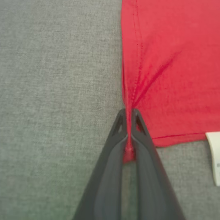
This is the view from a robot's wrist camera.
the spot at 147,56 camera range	11.8 centimeters
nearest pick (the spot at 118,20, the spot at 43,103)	The spot at 43,103
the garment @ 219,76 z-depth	10.9 centimeters
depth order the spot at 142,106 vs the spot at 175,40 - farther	The spot at 175,40
